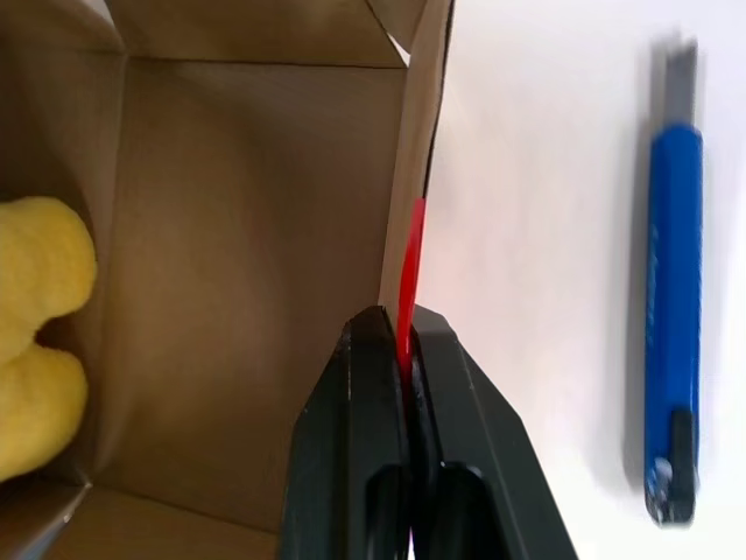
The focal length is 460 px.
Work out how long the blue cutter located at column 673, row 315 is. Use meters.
I'd guess 0.149 m.
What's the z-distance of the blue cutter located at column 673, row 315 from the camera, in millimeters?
About 136 mm from the camera.
